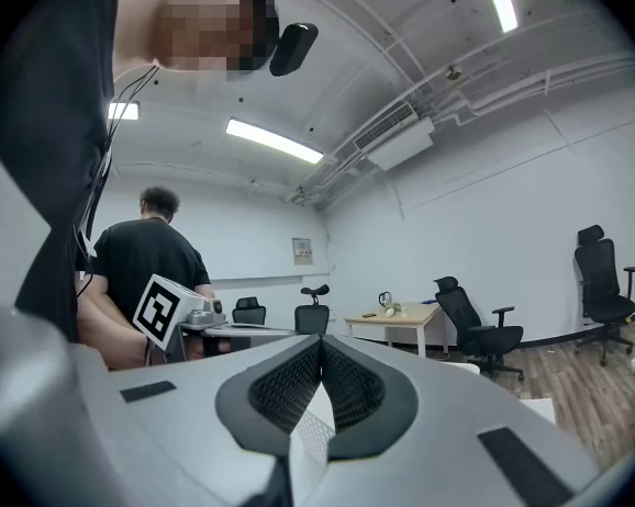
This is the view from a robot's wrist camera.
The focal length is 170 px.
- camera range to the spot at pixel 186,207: 225 cm.
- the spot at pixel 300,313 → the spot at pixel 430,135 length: 318 cm.
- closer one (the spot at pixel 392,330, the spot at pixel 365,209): The spot at pixel 392,330.
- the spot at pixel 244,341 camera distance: 17 cm.
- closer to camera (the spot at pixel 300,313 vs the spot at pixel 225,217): The spot at pixel 300,313.
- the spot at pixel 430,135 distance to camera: 197 cm.
